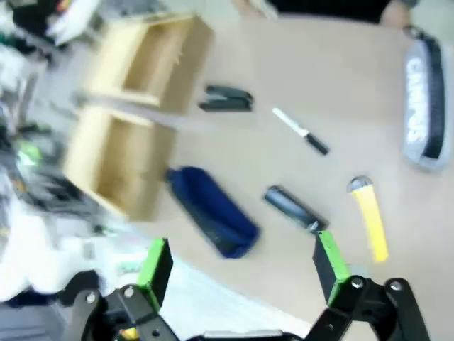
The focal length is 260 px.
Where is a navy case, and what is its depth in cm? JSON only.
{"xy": [213, 214], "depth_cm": 46.4}
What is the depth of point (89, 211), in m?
2.306
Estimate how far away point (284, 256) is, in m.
0.454
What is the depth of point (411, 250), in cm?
33.4
